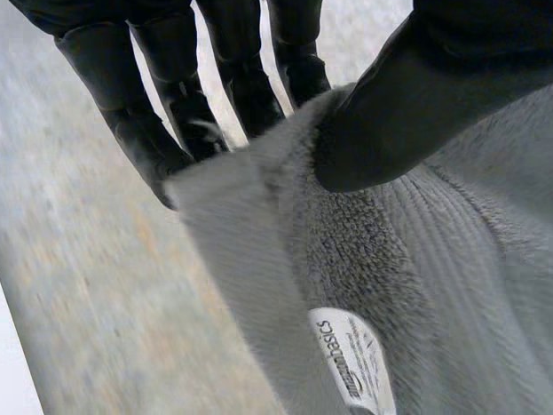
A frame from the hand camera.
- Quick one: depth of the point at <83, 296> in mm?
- Approx. 533mm.
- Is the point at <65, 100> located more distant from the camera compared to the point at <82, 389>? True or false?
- True.
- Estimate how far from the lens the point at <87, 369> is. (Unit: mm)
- Approx. 504mm.
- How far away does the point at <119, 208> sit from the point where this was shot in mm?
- Approx. 573mm.
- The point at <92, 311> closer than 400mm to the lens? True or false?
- False.
